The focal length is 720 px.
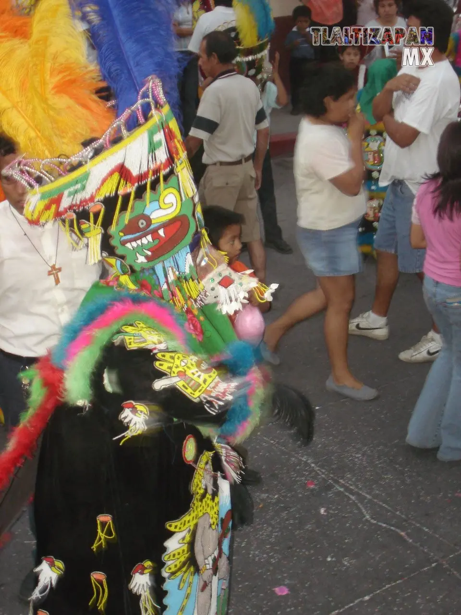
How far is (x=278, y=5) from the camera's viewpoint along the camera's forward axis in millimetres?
11438

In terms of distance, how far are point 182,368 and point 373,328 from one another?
3474 millimetres

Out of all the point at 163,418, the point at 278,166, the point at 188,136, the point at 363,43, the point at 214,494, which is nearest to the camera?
the point at 163,418

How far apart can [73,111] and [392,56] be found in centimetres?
411

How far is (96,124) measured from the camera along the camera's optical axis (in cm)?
168

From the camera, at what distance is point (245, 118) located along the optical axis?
474 cm

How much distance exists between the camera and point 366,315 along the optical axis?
4.86 m

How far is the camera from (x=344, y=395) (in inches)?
163

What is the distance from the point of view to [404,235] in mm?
4156

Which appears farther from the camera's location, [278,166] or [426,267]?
[278,166]

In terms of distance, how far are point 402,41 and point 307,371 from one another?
2.64 meters

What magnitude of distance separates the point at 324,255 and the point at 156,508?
7.65 feet

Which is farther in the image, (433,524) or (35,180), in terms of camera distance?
(433,524)

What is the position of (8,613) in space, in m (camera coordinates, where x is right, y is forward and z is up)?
(-0.87, 2.81, -1.20)

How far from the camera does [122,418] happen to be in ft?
4.77

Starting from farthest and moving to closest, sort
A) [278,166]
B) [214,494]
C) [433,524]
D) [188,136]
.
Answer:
[278,166], [188,136], [433,524], [214,494]

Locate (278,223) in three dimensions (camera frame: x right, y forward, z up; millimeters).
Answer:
(465, 7004, 821)

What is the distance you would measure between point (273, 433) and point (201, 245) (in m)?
2.29

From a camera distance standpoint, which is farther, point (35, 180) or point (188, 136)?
point (188, 136)

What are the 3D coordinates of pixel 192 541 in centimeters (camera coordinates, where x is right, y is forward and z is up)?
(-9, 172, -56)

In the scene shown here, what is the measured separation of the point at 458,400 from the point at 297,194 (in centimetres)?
137

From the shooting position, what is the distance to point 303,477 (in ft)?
11.4

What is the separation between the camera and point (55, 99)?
5.48ft
